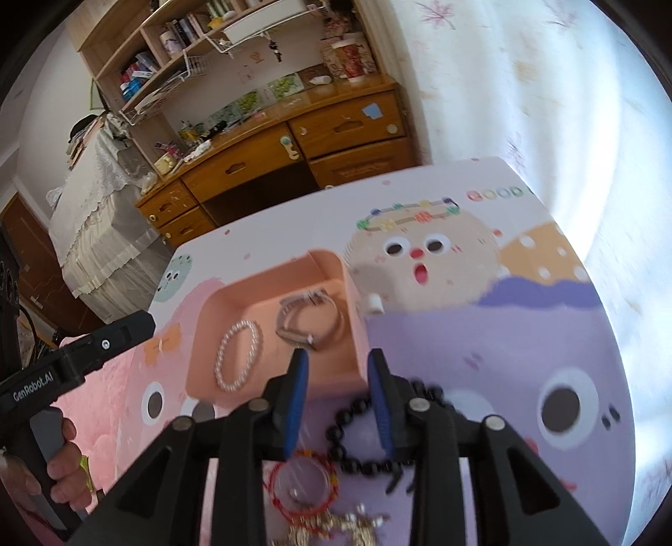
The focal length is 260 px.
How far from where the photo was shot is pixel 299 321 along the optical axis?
0.26 metres

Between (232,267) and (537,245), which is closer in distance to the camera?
(537,245)

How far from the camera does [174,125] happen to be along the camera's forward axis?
1029 mm

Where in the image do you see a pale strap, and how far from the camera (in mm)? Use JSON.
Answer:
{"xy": [310, 321], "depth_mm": 258}

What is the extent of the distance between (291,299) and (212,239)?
0.29m

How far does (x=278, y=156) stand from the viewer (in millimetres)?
756

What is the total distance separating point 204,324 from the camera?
0.857ft

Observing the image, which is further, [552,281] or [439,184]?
[439,184]

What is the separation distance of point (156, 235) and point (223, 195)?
1.517ft

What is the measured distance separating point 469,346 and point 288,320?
0.18 m

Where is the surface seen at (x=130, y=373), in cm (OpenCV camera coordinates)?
(-36.6, 14.8, 32.6)

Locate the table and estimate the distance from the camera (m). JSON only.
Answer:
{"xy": [525, 357], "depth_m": 0.165}

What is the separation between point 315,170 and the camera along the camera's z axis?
0.80 metres

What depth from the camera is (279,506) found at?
0.15 m

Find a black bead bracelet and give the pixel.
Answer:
(348, 433)

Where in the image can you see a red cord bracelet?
[303,482]

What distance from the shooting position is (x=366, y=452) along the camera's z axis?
17.0cm

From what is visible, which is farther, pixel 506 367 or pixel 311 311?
pixel 311 311

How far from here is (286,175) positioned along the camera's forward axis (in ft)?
2.91

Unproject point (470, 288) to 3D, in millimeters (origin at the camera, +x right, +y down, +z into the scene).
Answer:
(125, 0, 219)

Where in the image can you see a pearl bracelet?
(237, 355)

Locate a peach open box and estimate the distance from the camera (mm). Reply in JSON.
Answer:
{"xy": [332, 269], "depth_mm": 257}

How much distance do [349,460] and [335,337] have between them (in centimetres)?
11.2
